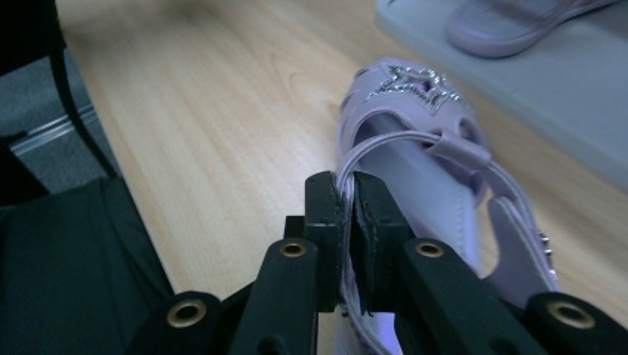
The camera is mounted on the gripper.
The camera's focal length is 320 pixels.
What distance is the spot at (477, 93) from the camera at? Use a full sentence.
In camera coordinates, the spot at (477, 93) has a depth of 20.1 centimetres.

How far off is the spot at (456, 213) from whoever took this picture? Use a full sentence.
Seen from the camera, the spot at (456, 213) lies at a depth of 11.8 centimetres.

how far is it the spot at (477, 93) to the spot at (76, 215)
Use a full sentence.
In the real scene, the spot at (477, 93) and the spot at (76, 215) are separated by 31.4 centimetres, point to point.

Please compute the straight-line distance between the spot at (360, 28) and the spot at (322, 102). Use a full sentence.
Measured in 3D, the distance from the spot at (360, 28) to the spot at (322, 102) is 8.6 centimetres.

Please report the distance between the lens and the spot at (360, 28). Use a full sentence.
From where the picture was taken, the spot at (360, 28) is about 25.1 centimetres away.

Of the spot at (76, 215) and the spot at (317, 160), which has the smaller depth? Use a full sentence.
Of the spot at (76, 215) and the spot at (317, 160), the one in front from the camera's view is the spot at (317, 160).

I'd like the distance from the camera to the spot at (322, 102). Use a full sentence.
By my estimate, the spot at (322, 102) is 20.9 centimetres from the camera.

